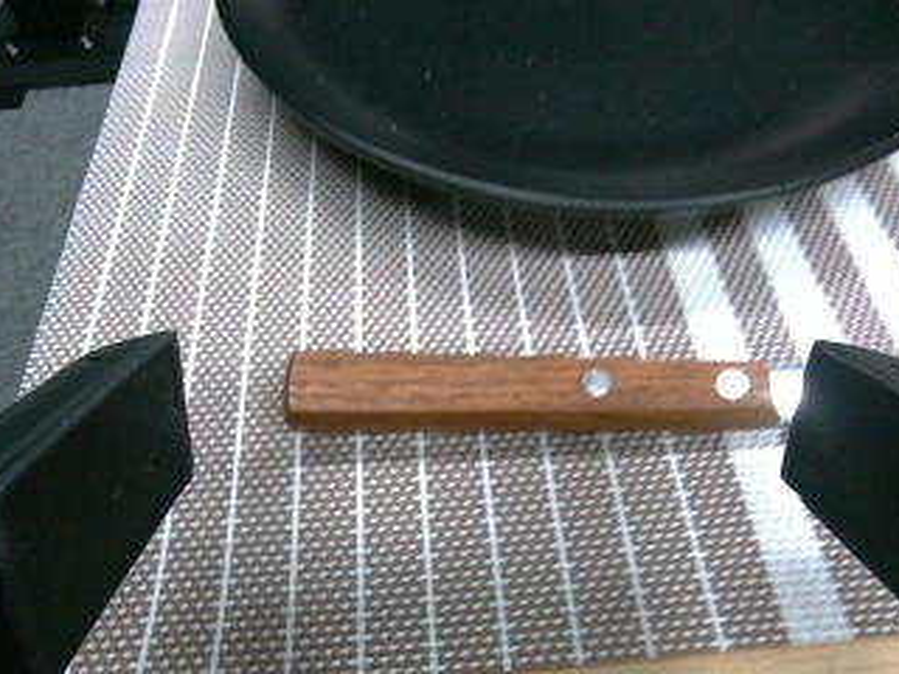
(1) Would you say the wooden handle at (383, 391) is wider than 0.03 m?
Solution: No.
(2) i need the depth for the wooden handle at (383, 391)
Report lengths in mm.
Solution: Approx. 121 mm.
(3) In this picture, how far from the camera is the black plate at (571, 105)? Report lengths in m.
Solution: Approx. 0.170 m.
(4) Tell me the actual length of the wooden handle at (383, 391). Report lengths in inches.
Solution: Approx. 3.8 in.
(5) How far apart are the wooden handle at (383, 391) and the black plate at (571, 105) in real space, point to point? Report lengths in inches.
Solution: Approx. 4.0 in.
